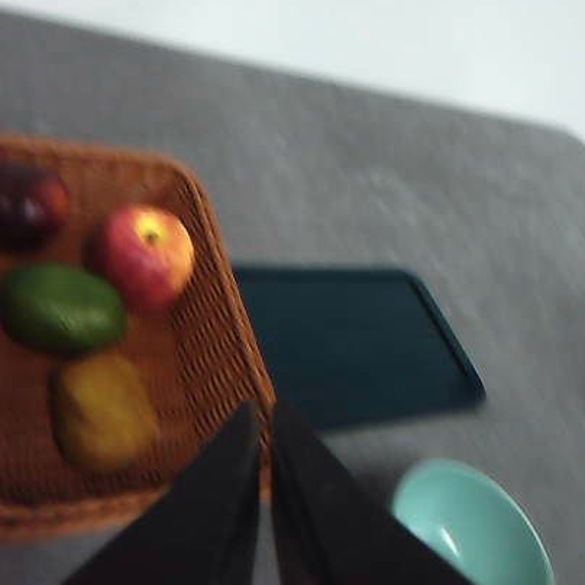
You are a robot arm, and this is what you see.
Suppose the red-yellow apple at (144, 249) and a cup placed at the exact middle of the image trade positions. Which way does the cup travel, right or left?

Left

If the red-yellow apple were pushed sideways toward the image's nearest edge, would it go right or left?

Left

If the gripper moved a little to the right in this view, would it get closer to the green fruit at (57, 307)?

No

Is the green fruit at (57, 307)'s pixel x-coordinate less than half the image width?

Yes

